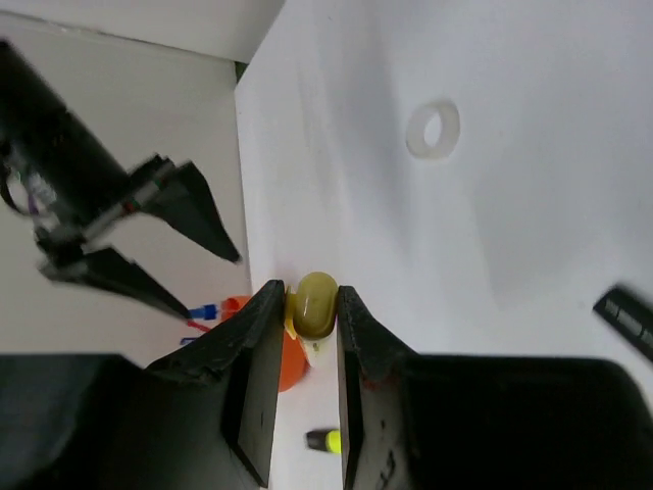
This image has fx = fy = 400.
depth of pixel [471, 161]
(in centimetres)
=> 35.1
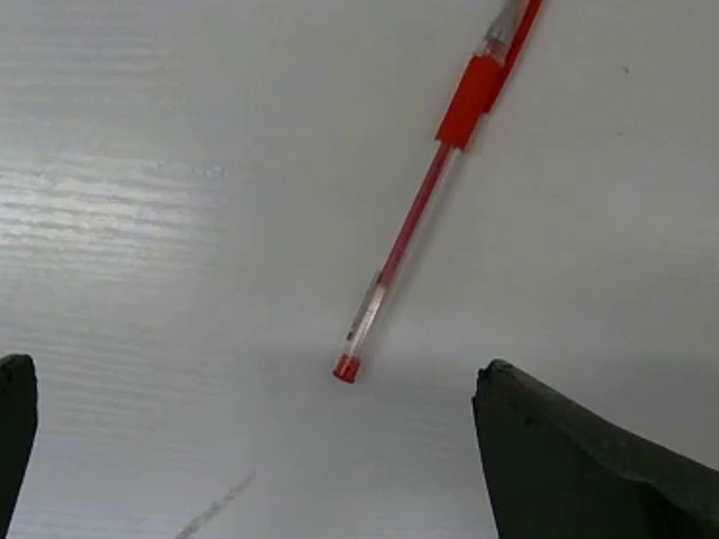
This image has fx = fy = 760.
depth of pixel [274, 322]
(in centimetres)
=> 25.5
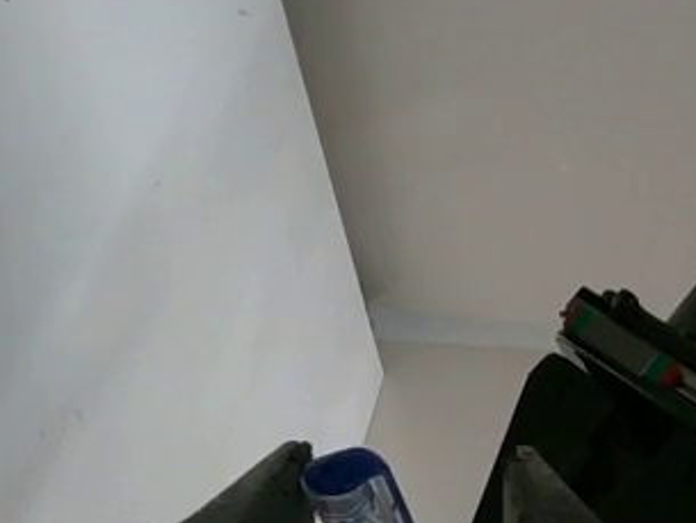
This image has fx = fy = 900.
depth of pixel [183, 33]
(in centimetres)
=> 46.5
